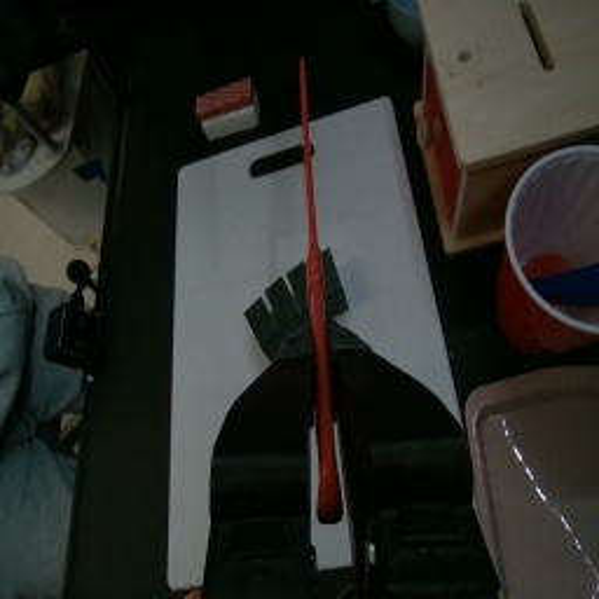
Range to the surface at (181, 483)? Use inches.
13 inches.
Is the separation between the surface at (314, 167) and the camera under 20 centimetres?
No.
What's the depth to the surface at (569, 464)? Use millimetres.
275 millimetres.
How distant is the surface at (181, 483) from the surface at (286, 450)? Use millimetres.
309 millimetres.
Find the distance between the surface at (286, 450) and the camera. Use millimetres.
74 millimetres.
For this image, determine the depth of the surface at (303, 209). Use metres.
0.41 metres.
